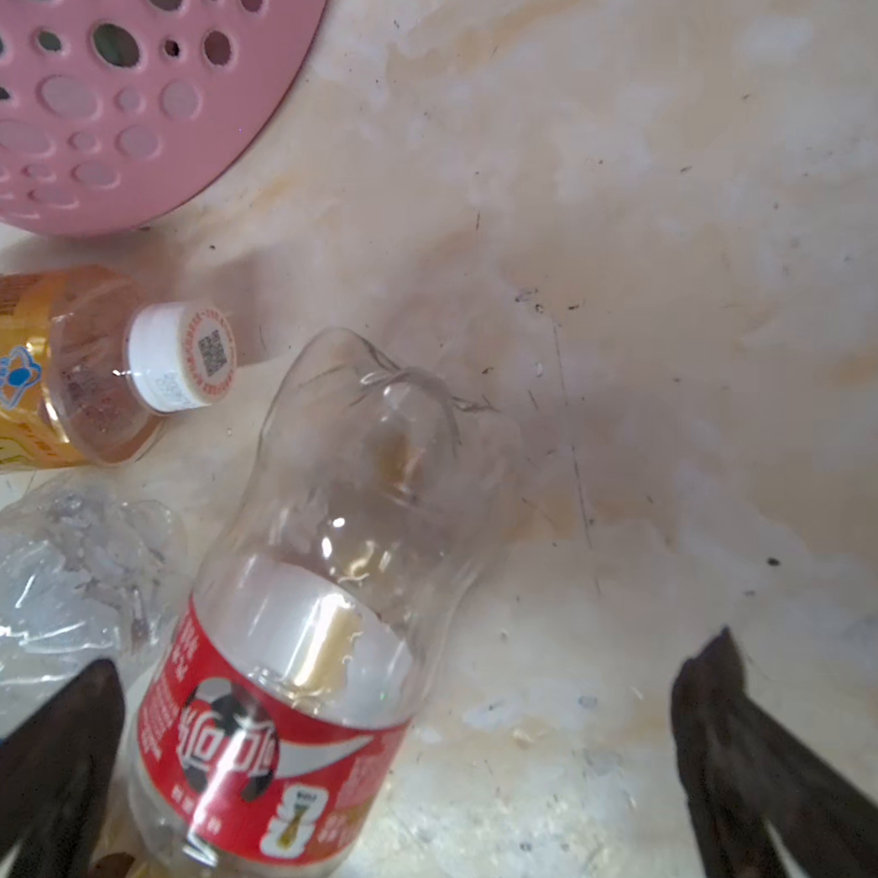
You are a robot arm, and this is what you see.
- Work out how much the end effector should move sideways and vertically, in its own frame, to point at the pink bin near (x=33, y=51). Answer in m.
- The alignment correction needed for the pink bin near (x=33, y=51) in the tool frame is 0.087 m left and 0.093 m up.
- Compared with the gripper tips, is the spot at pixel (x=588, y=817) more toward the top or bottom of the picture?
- The spot at pixel (x=588, y=817) is closer to the bottom edge than the gripper tips.
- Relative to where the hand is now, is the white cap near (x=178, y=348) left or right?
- I'm going with left.
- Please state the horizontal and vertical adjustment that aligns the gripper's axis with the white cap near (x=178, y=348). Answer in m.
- It's 0.061 m left and 0.023 m up in the gripper's frame.
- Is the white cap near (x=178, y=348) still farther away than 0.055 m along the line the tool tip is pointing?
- Yes
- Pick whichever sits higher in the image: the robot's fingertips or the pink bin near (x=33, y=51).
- The pink bin near (x=33, y=51) is higher in the image.
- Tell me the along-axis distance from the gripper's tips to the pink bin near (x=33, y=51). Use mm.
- It's 91 mm.
